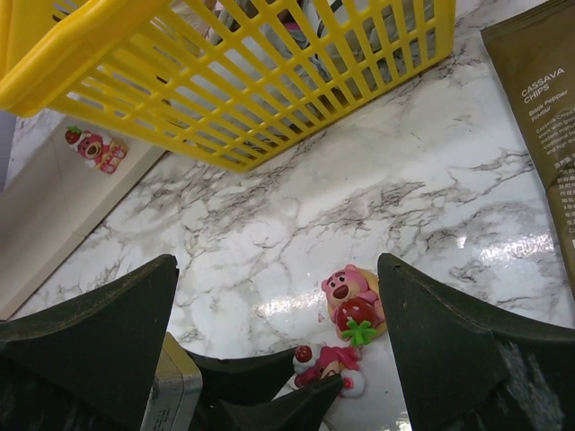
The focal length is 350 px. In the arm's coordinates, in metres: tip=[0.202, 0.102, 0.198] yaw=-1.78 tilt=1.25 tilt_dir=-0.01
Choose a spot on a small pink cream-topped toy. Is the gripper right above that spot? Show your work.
Small pink cream-topped toy: pixel (352, 291)
Going straight down, the gripper lands at: (393, 299)
Offset right in the image ≈ -0.024 m
Offset up in the image ≈ 0.005 m
Image right, in the arm's axes = (cos(yaw), sin(yaw)) = (cos(-1.78), sin(-1.78)) = (-0.208, -0.978)
Image up, in the arm's axes = (-sin(yaw), cos(yaw)) = (0.978, -0.208)
Move = offset right × image right + offset up × image up = -0.024 × (-0.208, -0.978) + 0.005 × (0.978, -0.208) = (0.010, 0.022) m
New position = tip + move = (0.202, 0.102) + (0.010, 0.022) = (0.212, 0.124) m
Distance to move = √(0.010² + 0.022²) = 0.024 m
Lined up (within 0.02 m)? 0.024 ≥ 0.02, so no
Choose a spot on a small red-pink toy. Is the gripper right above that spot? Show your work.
Small red-pink toy: pixel (316, 361)
Going straight down, the gripper lands at: (393, 299)
Offset right in the image ≈ -0.051 m
Offset up in the image ≈ -0.048 m
Image right, in the arm's axes = (cos(yaw), sin(yaw)) = (cos(-1.78), sin(-1.78)) = (-0.208, -0.978)
Image up, in the arm's axes = (-sin(yaw), cos(yaw)) = (0.978, -0.208)
Move = offset right × image right + offset up × image up = -0.051 × (-0.208, -0.978) + (-0.048) × (0.978, -0.208) = (-0.036, 0.060) m
New position = tip + move = (0.202, 0.102) + (-0.036, 0.060) = (0.166, 0.162) m
Distance to move = √((-0.036)² + 0.060²) = 0.070 m
Lined up (within 0.02 m)? 0.070 ≥ 0.02, so no
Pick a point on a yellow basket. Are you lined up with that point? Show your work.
Yellow basket: pixel (127, 66)
Going straight down, the gripper lands at: (393, 299)
Offset right in the image ≈ -0.101 m
Offset up in the image ≈ 0.135 m
Image right, in the arm's axes = (cos(yaw), sin(yaw)) = (cos(-1.78), sin(-1.78)) = (-0.208, -0.978)
Image up, in the arm's axes = (-sin(yaw), cos(yaw)) = (0.978, -0.208)
Move = offset right × image right + offset up × image up = -0.101 × (-0.208, -0.978) + 0.135 × (0.978, -0.208) = (0.153, 0.071) m
New position = tip + move = (0.202, 0.102) + (0.153, 0.071) = (0.355, 0.173) m
Distance to move = √(0.153² + 0.071²) = 0.169 m
Lined up (within 0.02 m)? 0.169 ≥ 0.02, so no
